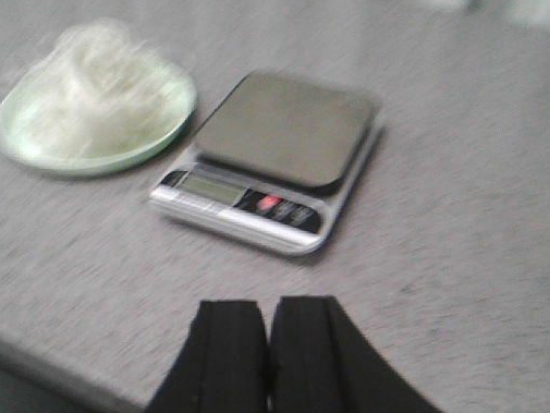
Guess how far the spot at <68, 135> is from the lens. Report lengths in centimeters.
45.6 centimeters from the camera.

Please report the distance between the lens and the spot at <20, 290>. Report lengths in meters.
Somewhere near 0.383 meters.

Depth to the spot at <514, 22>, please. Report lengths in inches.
The spot at <514, 22> sits about 28.4 inches away.

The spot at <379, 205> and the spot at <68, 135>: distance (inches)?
roughly 10.8 inches

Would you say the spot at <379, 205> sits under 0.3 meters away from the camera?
No

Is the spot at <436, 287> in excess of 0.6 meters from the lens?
No

